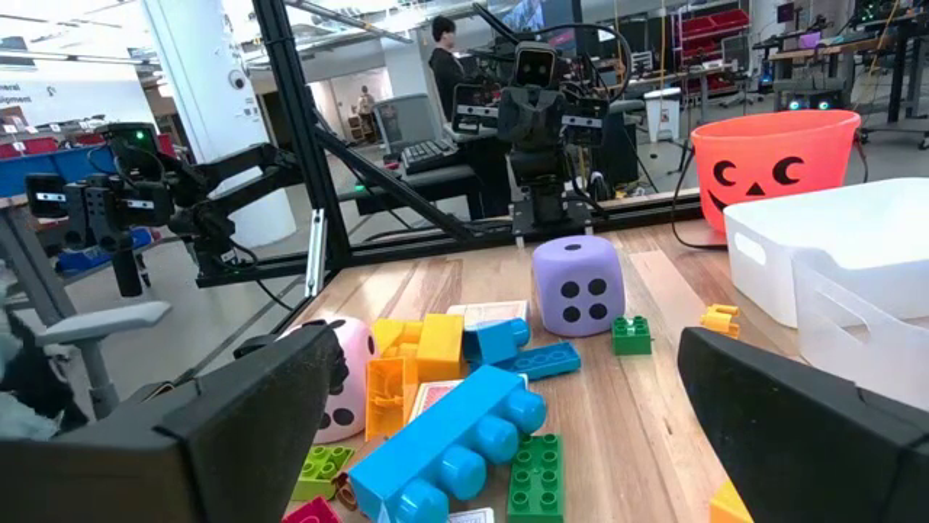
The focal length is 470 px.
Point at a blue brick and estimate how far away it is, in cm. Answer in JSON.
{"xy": [442, 439], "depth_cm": 28.9}
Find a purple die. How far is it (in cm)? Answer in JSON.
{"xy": [576, 285], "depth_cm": 44.6}
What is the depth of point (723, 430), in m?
0.09
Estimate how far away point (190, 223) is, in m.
0.86
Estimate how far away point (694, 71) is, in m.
4.38
